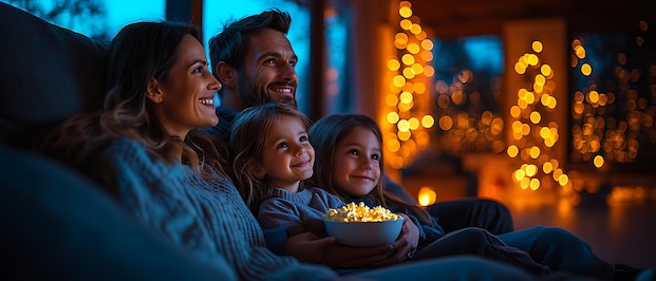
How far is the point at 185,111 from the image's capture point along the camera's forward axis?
1.43 metres

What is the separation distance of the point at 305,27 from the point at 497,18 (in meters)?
3.64

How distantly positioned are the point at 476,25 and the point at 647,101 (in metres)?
2.23

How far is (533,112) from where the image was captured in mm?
7127

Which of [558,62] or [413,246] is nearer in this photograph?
[413,246]

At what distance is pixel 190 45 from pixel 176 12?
58.5 inches

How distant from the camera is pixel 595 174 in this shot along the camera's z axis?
23.2 feet

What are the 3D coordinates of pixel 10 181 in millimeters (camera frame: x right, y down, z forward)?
(-458, 59, 863)

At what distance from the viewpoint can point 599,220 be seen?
4.88 m

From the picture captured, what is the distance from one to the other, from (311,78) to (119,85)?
3.50 m

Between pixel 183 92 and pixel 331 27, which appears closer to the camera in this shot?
pixel 183 92

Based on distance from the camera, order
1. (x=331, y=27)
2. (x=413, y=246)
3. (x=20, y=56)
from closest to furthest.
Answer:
(x=20, y=56) < (x=413, y=246) < (x=331, y=27)

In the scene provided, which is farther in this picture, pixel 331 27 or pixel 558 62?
pixel 558 62

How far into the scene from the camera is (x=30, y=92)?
1213mm

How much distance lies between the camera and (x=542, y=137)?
7.05m

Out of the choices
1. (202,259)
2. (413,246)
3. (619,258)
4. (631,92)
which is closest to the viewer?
(202,259)

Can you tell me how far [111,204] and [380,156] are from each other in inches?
47.2

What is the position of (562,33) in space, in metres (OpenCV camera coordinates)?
(2.79, -1.28, 7.12)

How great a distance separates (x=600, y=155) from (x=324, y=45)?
13.6 ft

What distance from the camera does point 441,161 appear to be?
4.84 meters

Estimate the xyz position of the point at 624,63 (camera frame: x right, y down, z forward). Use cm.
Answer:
(352, -91, 710)

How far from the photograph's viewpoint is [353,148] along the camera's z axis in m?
1.90

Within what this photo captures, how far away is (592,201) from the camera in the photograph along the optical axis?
6091 mm
